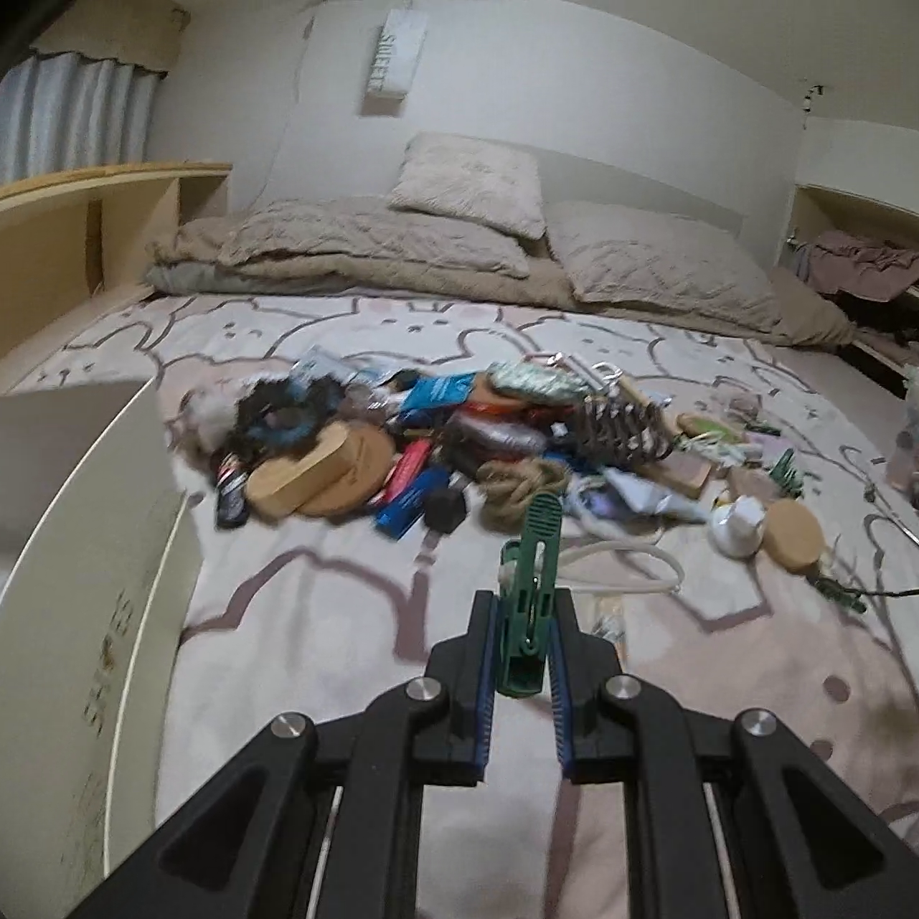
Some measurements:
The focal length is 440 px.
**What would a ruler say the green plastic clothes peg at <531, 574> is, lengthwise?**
~5.5 centimetres.

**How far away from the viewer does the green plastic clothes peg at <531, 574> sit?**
~10.8 centimetres.

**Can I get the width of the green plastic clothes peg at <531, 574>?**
~1.4 centimetres.

